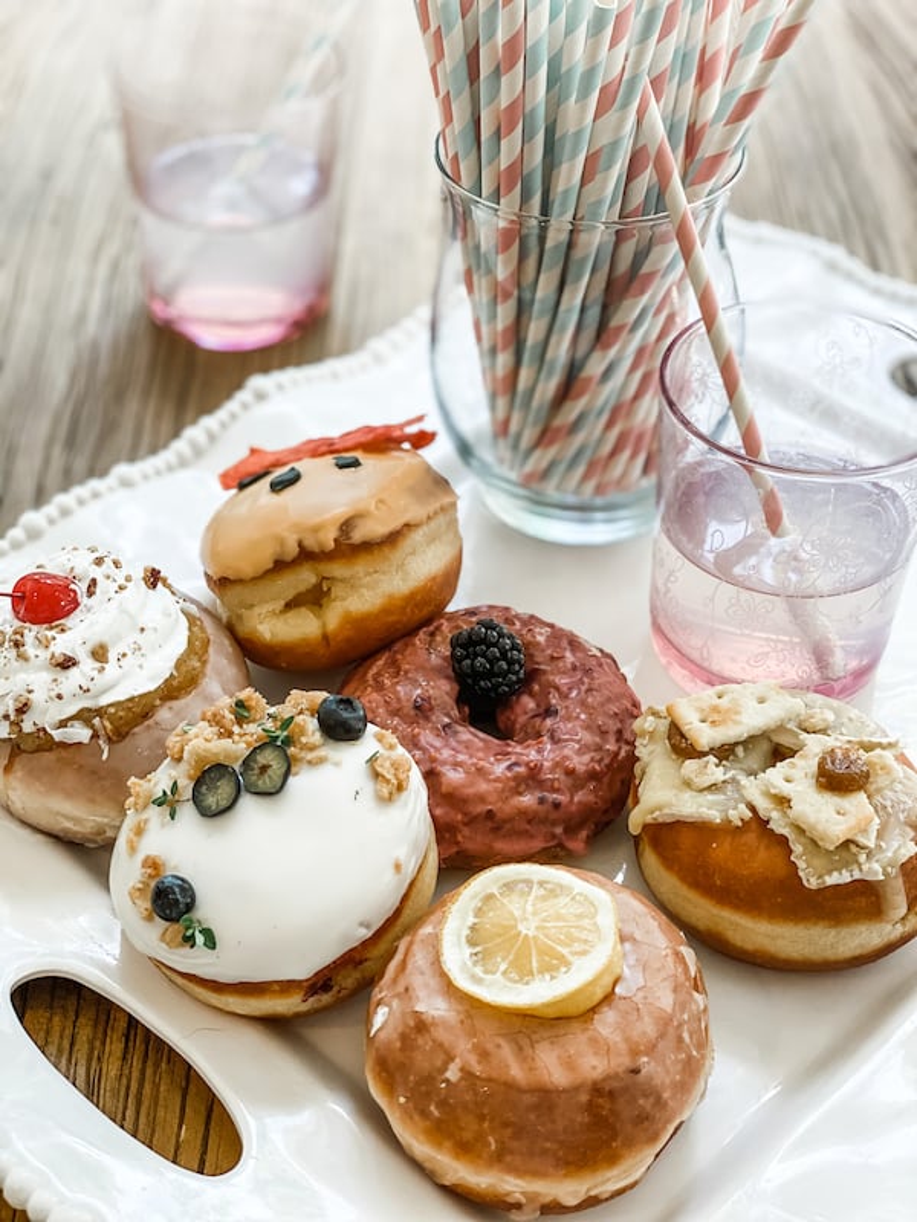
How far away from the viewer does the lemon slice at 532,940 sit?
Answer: 55.7cm
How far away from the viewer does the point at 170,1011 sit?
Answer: 59.0cm
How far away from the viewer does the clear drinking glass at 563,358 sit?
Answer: 68.4cm
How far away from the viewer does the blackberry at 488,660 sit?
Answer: 64.5cm
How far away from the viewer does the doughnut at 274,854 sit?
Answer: 57.3cm
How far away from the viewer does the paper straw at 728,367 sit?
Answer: 64.8cm
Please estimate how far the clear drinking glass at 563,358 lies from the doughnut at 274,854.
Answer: 19.6cm
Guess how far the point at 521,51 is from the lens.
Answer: 62.5cm
